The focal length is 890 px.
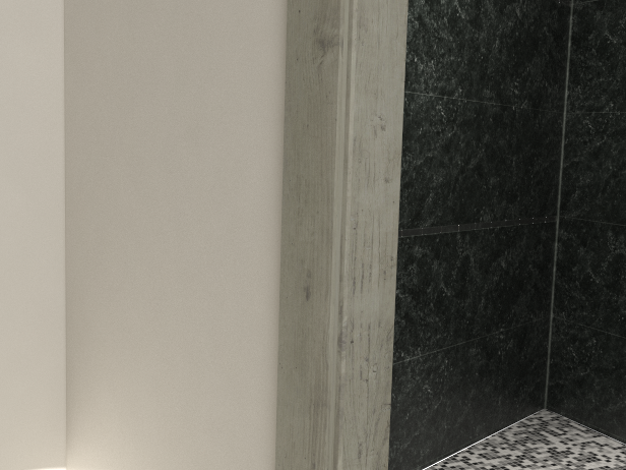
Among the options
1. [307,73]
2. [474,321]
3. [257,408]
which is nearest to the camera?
[307,73]

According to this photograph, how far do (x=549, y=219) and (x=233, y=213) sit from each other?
3146mm

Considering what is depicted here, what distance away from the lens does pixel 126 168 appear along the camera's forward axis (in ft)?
6.97

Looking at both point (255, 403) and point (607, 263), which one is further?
point (607, 263)

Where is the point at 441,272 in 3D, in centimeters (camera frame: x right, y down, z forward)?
(56, 16, 383)

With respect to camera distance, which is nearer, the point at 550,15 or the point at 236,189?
the point at 236,189

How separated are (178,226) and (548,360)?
331 cm

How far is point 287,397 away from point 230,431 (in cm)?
24

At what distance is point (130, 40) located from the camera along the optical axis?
6.83ft

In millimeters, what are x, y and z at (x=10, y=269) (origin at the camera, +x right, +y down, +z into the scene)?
(-737, 85, 2278)

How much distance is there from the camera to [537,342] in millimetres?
4646

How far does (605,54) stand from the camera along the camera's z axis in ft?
14.3

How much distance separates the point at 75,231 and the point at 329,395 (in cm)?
103

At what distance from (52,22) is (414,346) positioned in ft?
6.65

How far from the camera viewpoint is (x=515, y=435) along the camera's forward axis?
434cm

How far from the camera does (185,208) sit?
1940 millimetres

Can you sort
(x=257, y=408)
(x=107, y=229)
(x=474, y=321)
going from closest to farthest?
(x=257, y=408) < (x=107, y=229) < (x=474, y=321)

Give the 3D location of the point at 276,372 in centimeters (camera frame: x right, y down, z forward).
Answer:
(-7, 27, 172)

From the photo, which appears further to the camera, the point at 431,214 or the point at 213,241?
the point at 431,214

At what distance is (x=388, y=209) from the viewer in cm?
163

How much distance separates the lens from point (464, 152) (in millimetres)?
3886

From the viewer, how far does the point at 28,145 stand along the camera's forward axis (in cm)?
229

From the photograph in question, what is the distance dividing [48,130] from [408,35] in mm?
1629
